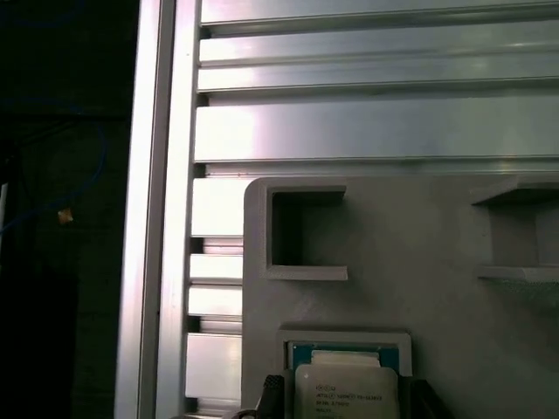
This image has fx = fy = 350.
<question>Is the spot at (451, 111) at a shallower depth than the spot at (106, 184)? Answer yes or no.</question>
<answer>Yes.</answer>
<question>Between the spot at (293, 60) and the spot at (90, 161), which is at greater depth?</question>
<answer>The spot at (90, 161).</answer>
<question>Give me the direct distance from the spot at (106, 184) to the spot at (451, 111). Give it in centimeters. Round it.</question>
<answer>101 centimetres.</answer>
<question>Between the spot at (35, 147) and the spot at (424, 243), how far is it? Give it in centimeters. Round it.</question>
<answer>120 centimetres.</answer>
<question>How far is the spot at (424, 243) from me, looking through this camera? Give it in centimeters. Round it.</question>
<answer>16 centimetres.</answer>
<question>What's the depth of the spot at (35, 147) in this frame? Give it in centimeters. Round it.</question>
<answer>102 centimetres.</answer>
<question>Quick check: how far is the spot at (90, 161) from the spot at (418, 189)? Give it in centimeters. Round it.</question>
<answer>105 centimetres.</answer>
